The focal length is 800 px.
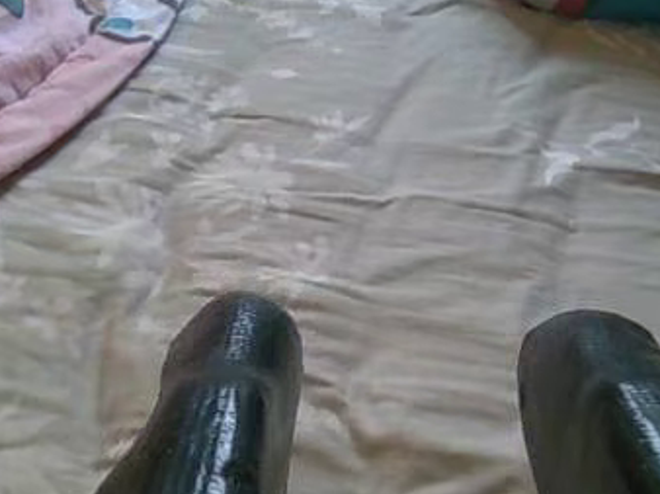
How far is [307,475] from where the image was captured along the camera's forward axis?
16.10 inches

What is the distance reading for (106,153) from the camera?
59.6cm

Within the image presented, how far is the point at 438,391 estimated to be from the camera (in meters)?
0.46

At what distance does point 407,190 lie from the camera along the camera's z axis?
609 millimetres

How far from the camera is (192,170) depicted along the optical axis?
0.60m

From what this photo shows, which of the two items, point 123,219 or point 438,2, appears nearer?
point 123,219

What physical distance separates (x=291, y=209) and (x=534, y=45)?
0.36 m

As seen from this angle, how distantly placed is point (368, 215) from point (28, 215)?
23.5 cm

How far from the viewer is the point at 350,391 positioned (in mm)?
456

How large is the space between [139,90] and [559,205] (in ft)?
1.16

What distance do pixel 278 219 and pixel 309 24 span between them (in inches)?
11.78

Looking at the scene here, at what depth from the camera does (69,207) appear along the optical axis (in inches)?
21.45

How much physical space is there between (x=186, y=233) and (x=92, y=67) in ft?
0.66

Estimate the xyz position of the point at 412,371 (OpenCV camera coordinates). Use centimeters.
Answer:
(5.0, 7.6, 47.3)

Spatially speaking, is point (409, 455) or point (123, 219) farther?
point (123, 219)

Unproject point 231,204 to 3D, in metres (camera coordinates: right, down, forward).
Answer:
(-0.072, -0.030, 0.574)

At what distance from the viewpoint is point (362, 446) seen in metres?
0.43

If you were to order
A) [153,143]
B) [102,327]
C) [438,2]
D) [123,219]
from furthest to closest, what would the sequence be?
[438,2] > [153,143] > [123,219] > [102,327]

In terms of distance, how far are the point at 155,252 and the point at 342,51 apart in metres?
0.32

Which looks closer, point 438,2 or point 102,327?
point 102,327

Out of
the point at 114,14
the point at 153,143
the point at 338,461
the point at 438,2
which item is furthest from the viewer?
the point at 438,2

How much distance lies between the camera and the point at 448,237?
573 millimetres

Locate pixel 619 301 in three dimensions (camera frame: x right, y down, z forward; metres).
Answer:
(0.202, 0.039, 0.542)
